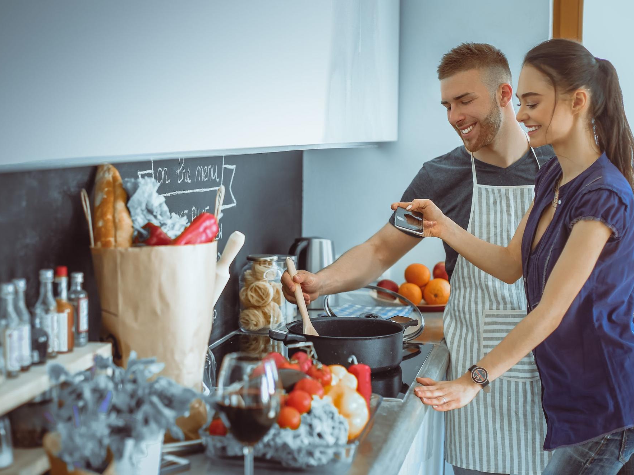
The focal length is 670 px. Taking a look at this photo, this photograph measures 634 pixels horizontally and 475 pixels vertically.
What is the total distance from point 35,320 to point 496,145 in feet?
4.40

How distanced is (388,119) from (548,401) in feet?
4.06

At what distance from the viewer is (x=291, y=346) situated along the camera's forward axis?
1313 millimetres

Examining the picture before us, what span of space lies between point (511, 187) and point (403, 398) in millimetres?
783

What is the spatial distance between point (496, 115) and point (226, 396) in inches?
50.7

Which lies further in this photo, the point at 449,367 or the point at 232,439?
the point at 449,367

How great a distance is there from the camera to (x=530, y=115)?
54.0 inches

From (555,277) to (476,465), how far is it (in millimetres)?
753

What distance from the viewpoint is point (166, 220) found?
1085 mm

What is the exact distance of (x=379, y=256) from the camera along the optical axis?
1.96 metres

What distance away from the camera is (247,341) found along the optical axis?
1.74 m

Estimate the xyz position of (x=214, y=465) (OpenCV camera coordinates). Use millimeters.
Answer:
(-149, 330, 968)

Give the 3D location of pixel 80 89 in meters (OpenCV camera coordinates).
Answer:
(-0.25, -0.15, 0.69)

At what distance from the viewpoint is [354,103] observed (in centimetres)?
179

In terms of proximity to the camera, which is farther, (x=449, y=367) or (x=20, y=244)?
(x=449, y=367)

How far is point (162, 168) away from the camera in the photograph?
1485 mm

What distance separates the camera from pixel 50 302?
0.92 meters

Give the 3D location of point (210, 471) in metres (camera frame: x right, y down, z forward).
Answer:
(-0.15, 0.33, 0.95)

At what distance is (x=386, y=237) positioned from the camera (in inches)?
77.2

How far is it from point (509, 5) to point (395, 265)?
1.06 meters

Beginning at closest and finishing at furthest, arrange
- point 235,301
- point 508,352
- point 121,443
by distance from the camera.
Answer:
point 121,443
point 508,352
point 235,301

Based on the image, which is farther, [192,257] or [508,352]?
[508,352]

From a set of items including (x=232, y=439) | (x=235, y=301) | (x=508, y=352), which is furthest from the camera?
(x=235, y=301)
